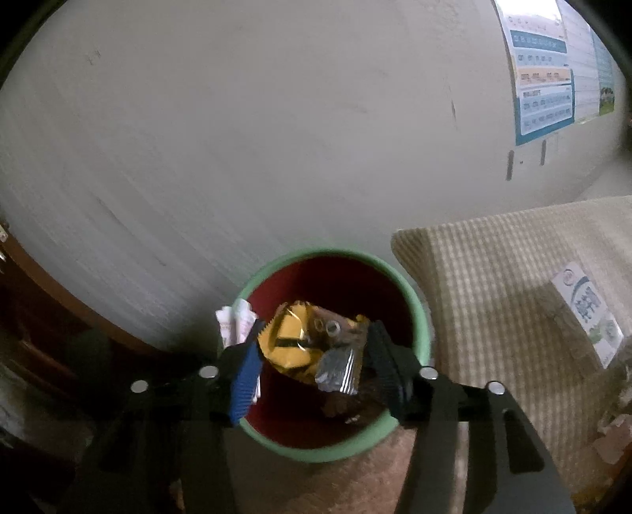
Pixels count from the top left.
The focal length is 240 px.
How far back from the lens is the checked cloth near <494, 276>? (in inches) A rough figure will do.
8
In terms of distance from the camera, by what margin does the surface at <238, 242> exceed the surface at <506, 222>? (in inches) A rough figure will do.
7
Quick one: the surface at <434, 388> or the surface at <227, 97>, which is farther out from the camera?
surface at <227, 97>
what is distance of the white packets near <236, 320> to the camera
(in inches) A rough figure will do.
9
